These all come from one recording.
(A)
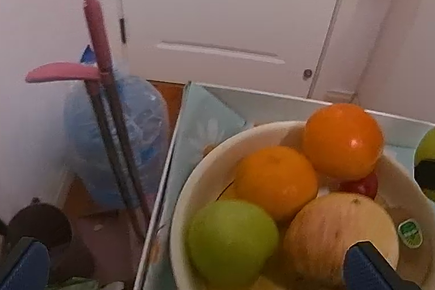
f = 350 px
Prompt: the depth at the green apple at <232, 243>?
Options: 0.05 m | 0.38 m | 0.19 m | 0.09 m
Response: 0.19 m

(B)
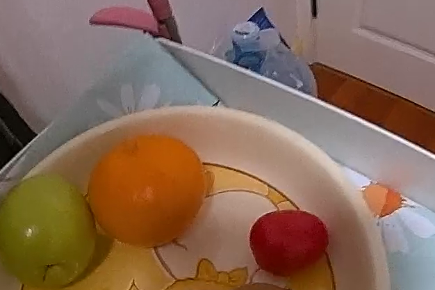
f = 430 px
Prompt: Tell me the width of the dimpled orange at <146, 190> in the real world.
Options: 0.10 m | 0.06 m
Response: 0.06 m

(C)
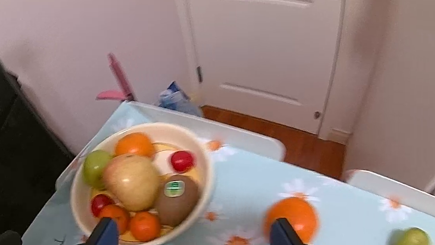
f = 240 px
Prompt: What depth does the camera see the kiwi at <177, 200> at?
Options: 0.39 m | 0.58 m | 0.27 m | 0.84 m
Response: 0.27 m

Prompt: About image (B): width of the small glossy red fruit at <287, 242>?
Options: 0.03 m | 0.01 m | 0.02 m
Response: 0.03 m

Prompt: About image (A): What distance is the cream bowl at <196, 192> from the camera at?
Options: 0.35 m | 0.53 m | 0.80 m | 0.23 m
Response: 0.23 m

